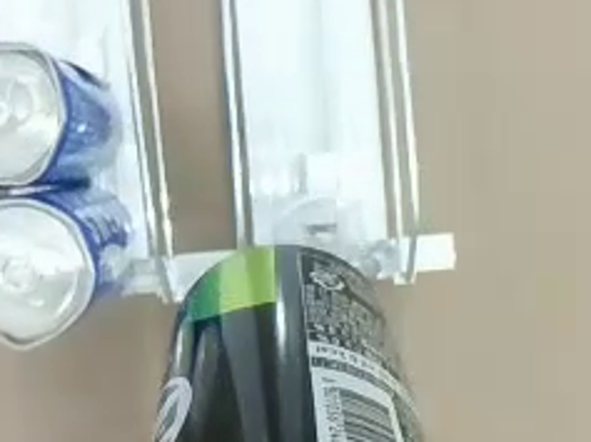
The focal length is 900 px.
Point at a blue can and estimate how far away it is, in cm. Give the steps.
Pixel: (33, 258)
Endpoints: (37, 193), (37, 343)
Apparent size = 343 - 193 = 150 px
Real size: about 5.0 cm
Depth = focal length * real size / apparent size = 900 * 5.0 / 150 = 30.0 cm
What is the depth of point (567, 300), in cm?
44.8
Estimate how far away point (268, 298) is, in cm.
18.2
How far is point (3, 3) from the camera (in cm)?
41.0
